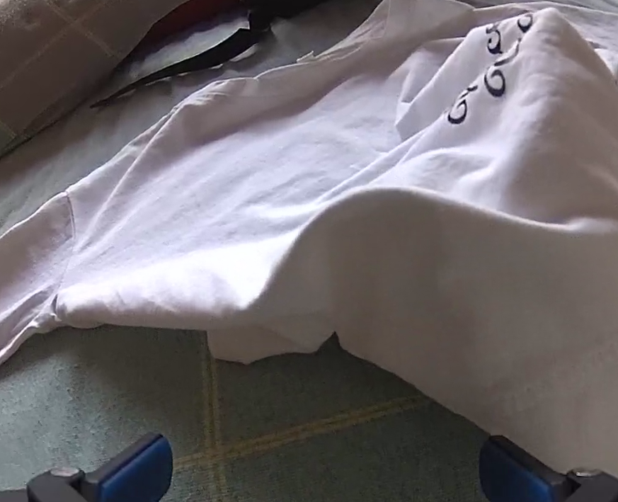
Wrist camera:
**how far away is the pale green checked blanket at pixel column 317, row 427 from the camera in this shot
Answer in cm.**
Depth: 19.4 cm.

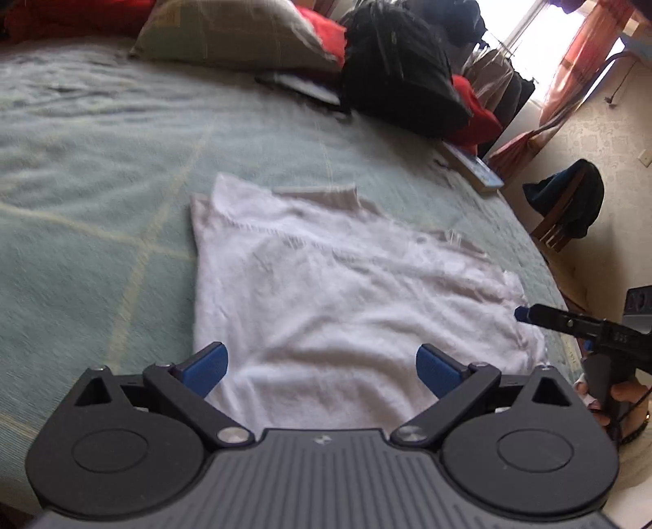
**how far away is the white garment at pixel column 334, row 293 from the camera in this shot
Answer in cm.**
Depth: 23.4 cm.

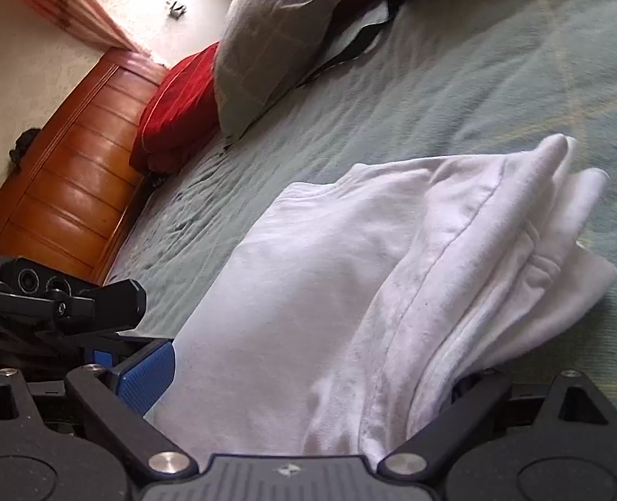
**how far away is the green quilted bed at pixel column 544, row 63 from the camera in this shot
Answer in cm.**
Depth: 22.1 cm.

